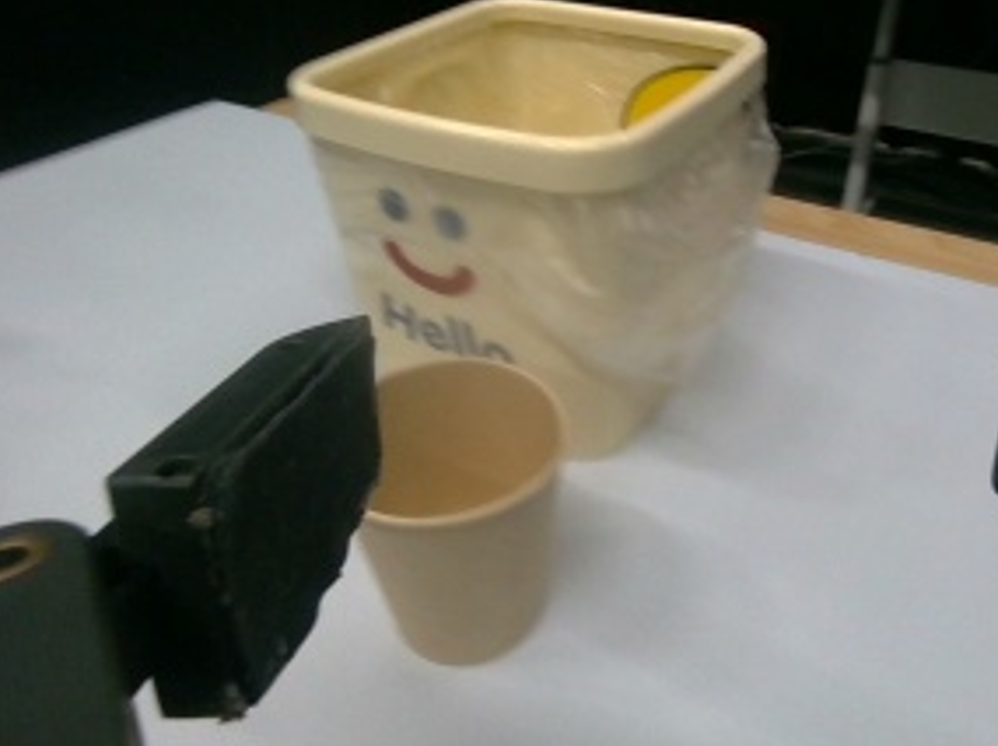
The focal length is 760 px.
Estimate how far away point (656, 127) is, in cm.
25.4
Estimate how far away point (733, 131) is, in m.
0.302
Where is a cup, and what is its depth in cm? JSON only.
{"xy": [456, 527], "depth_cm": 20.1}
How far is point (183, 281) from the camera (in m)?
0.445
